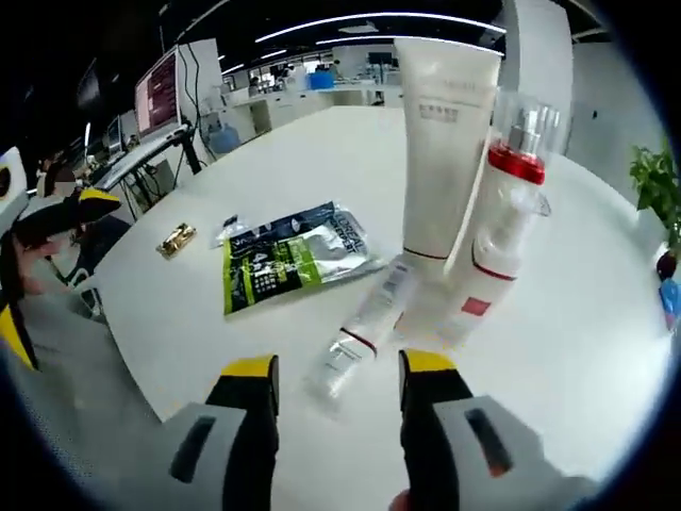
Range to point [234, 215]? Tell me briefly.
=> 29.5 centimetres or so.
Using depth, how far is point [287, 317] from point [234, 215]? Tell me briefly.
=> roughly 19.4 centimetres
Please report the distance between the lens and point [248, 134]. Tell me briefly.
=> It's roughly 310.6 centimetres from the lens.
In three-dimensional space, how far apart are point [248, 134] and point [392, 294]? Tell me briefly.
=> They're about 389.0 centimetres apart.
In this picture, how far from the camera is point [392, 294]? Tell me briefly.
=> 15.1 centimetres or so.
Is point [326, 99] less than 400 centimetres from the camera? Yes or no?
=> Yes
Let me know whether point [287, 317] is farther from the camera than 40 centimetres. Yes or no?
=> No
